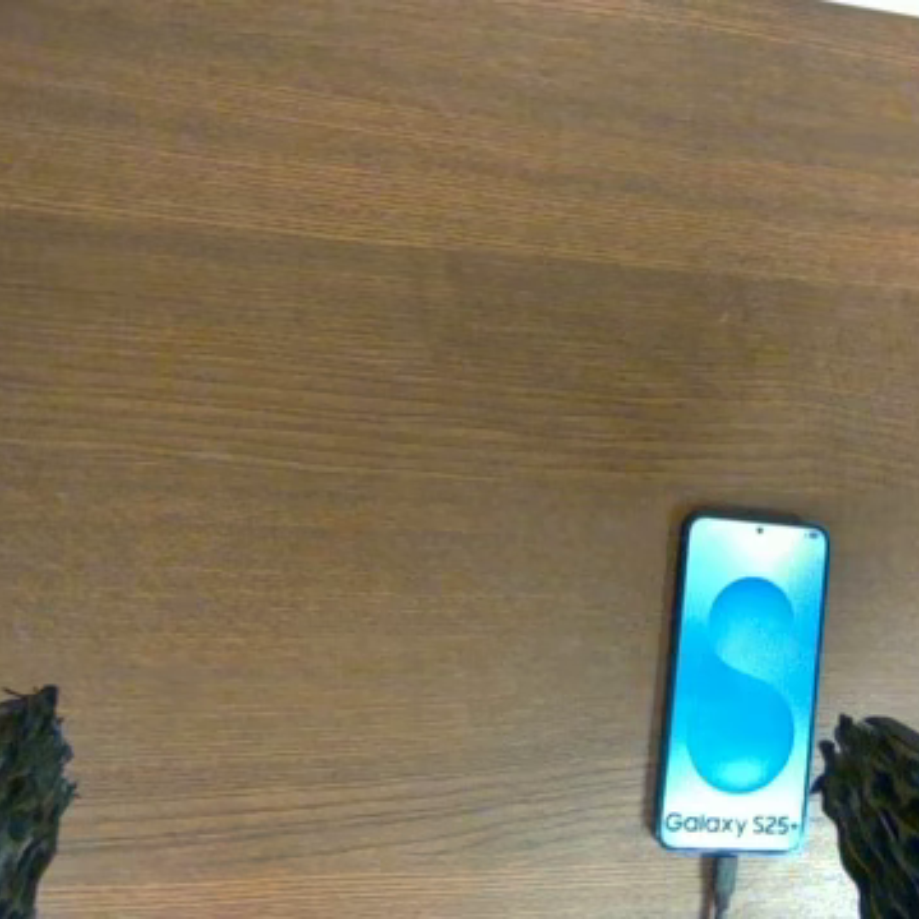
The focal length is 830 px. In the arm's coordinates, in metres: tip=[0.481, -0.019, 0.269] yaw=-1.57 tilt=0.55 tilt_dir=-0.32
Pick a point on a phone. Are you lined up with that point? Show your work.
Phone: at (754, 560)
Going straight down, the gripper lands at: (339, 578)
Gap right in the image ≈ 0.197 m
Gap up in the image ≈ 0.008 m
Image right, in the arm's axes = (cos(yaw), sin(yaw)) = (cos(-1.57), sin(-1.57)) = (0.001, -1.000)
Image up, in the arm's axes = (-sin(yaw), cos(yaw)) = (1.000, 0.001)
Move = gap right × image right + gap up × image up = 0.197 × (0.001, -1.000) + 0.008 × (1.000, 0.001) = (0.008, -0.197) m
New position = tip + move = (0.481, -0.019) + (0.008, -0.197) = (0.489, -0.216) m
Distance to move = √(0.008² + (-0.197)²) = 0.197 m
Lined up (within 0.02 m)? 0.197 ≥ 0.02, so no
